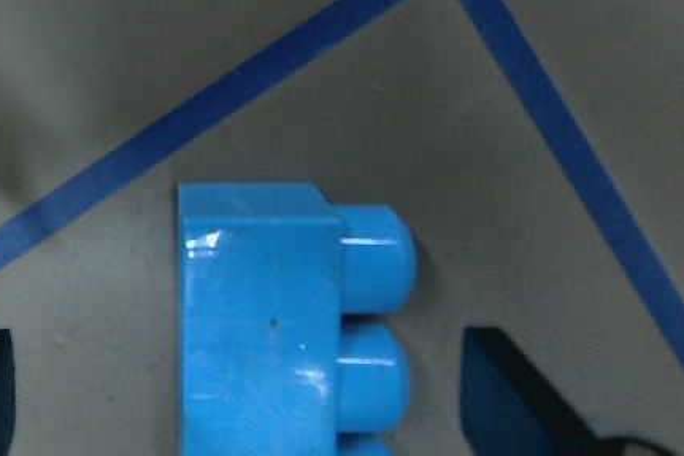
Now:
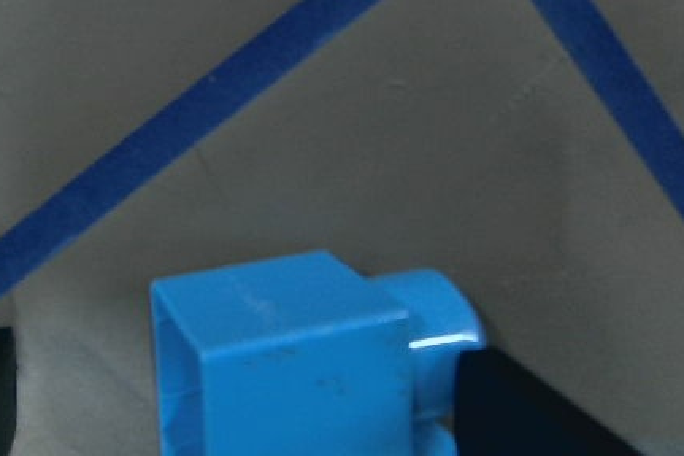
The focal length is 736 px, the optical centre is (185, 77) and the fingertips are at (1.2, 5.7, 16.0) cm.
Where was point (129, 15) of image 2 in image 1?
[180, 20]
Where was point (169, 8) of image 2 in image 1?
[209, 18]
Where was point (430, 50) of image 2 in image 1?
[401, 65]
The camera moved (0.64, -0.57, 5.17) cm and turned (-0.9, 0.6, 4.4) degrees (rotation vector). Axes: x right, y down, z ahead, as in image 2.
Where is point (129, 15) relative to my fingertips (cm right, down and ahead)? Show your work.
In image 1: (180, 20)
Lens distortion: small
Corrected for the turn = (180, 20) rotated by (0.9, -0.6, -4.4) degrees = (167, 9)
Disparity in x = 167 - 129 = 38 px
Pixels from centre = 167 - 185 = -18 px
Depth = (focal length * move right - pixels from centre * move ahead) / disparity = (736 * 0.64 - (-18) * 5.17) / 38 = (471.04 - (-93.06)) / 38 = 564.1 / 38 = 14.8 cm
Right of the camera = (x - centre x) * depth / focal length = (129 - 185) * 14.8 / 736 = -1.1 cm
Down from the camera = (y - centre y) * depth / focal length = (15 - 77) * 14.8 / 736 = -1.2 cm
From the fingertips = (right, down, depth) - fingertips = (-1.1, -1.2, 14.8) - (1.2, 5.7, 16.0) = (-2.3, -6.9, -1.2) cm
Between the fingers? no
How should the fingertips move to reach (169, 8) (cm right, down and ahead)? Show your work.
In image 1: (209, 18)
Lens distortion: small
Corrected for the turn = (209, 18) rotated by (0.9, -0.6, -4.4) degrees = (196, 5)
Disparity in x = 196 - 169 = 27 px
Pixels from centre = 196 - 185 = 11 px
Depth = (focal length * move right - pixels from centre * move ahead) / disparity = (736 * 0.64 - 11 * 5.17) / 27 = (471.04 - 56.87) / 27 = 414.17 / 27 = 15.3 cm
Right of the camera = (x - centre x) * depth / focal length = (169 - 185) * 15.3 / 736 = -0.3 cm
Down from the camera = (y - centre y) * depth / focal length = (8 - 77) * 15.3 / 736 = -1.4 cm
From the fingertips = (right, down, depth) - fingertips = (-0.3, -1.4, 15.3) - (1.2, 5.7, 16.0) = (-1.5, -7.1, -0.7) cm
Between the fingers? no
